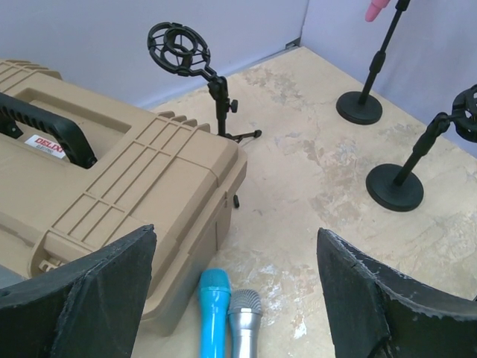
### Compare the silver microphone at (245, 306) and the tan case at (30, 209): which one is closer to the gripper's fingertips?
the tan case

### is the blue microphone at (215, 290) left or right of the tan case at (30, 209) in this picture?
right

### In this photo, would you say the tan case at (30, 209) is down or up from the blue microphone at (215, 290)?
up

